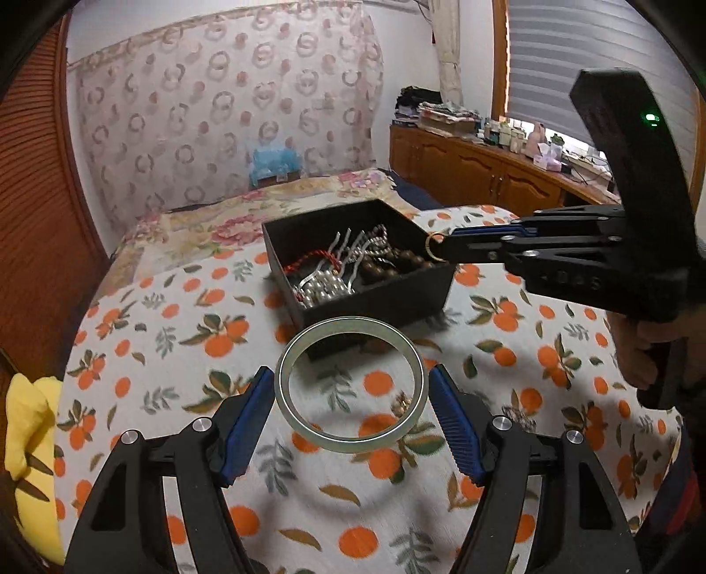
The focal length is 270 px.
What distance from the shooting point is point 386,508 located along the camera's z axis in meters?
0.122

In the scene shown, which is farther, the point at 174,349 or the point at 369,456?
the point at 174,349

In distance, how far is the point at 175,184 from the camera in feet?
5.028

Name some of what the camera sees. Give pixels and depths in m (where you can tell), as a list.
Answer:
- black box (375, 300): 0.182 m
- pale green bangle (351, 435)
- ring (434, 245)

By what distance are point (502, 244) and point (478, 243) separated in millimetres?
22

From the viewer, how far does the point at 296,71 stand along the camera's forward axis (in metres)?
1.389

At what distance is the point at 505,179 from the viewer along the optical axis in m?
1.204

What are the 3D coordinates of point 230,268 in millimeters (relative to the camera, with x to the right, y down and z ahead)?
(-137, -36, 282)

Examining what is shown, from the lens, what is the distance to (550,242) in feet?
0.335

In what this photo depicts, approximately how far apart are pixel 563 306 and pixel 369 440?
0.278 metres

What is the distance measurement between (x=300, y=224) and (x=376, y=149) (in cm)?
215.4

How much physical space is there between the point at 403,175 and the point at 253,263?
2099 mm

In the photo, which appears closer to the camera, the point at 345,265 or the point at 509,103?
the point at 345,265

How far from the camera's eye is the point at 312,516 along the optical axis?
0.118 meters

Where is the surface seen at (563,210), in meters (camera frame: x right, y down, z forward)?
(0.146, -0.062, 0.138)

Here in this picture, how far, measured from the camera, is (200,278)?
0.270 metres

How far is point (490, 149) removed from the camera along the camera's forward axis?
4.098ft

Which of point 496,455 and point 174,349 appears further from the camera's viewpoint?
point 174,349
